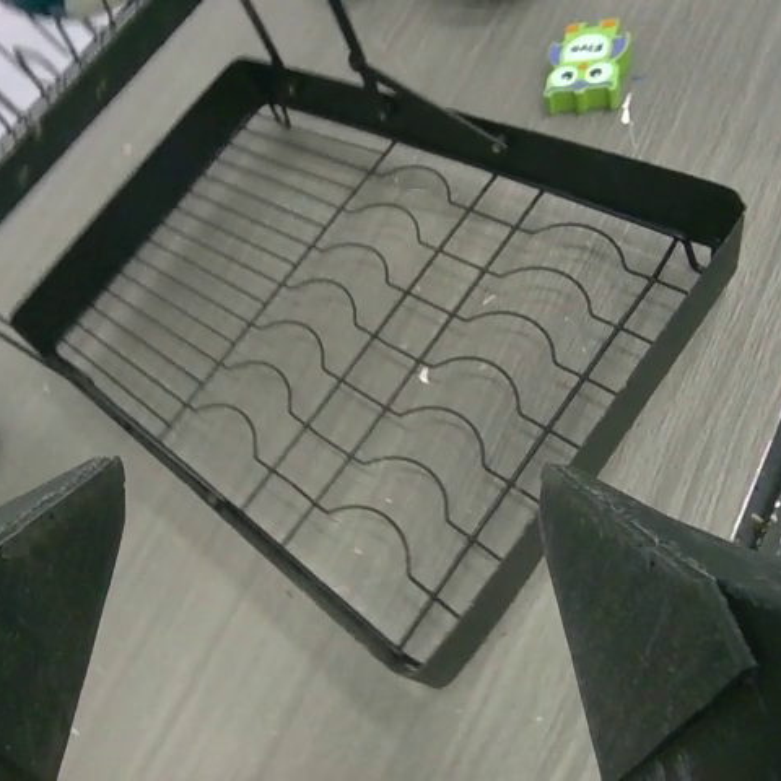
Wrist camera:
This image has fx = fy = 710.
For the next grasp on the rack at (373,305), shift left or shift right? The answer is right.
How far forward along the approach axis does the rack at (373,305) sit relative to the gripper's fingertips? Looks like 25.7 centimeters.
